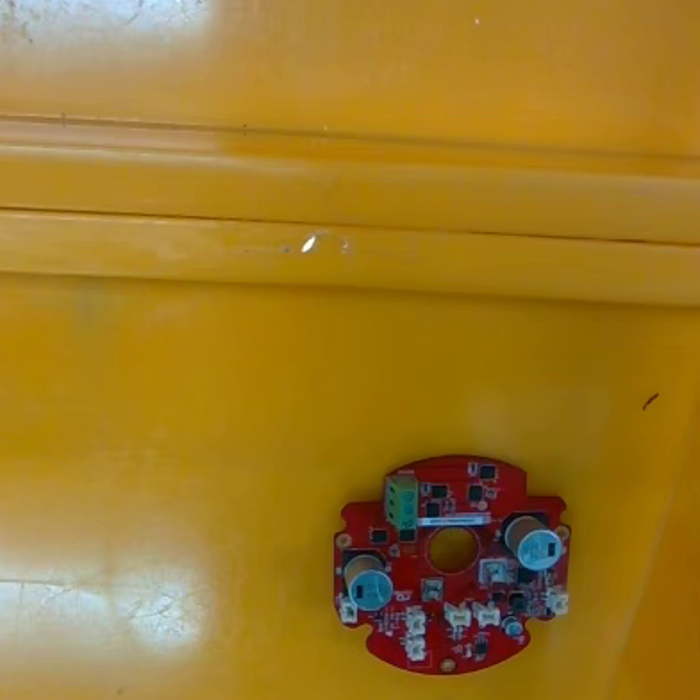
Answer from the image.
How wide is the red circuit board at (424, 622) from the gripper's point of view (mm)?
90mm

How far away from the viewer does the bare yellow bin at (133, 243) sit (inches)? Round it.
7in

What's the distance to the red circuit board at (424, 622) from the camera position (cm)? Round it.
27cm

